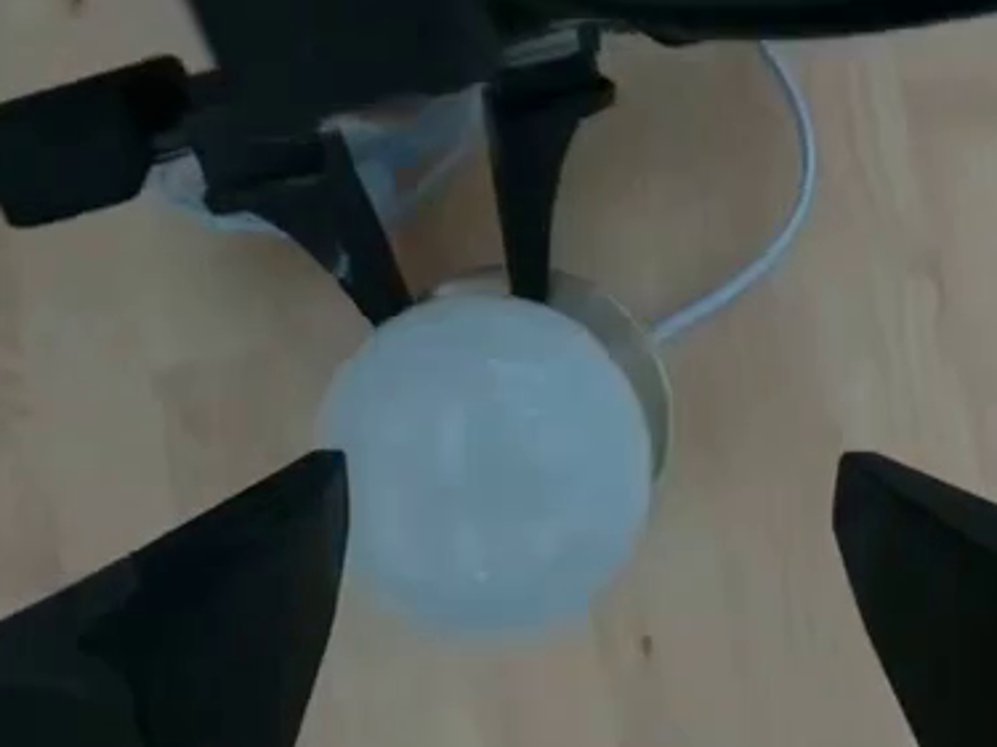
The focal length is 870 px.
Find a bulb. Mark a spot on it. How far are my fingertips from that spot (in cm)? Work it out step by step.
Where the fingertips would meet: at (589, 479), depth ≈ 10.9 cm
Bulb: at (490, 461), depth ≈ 15.8 cm
Ahead = object depth − fingertip depth = 15.8 − 10.9 = 4.9 cm
Right of the fingertips ≈ -1.3 cm
Down from the fingertips ≈ 0.5 cm
Distance = √(ahead² + right² + down²) = √(4.9² + (-1.3)² + 0.5²) = 5.1 cm
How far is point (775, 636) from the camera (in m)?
0.274
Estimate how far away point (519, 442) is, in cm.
15.8
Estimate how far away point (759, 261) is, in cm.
27.6
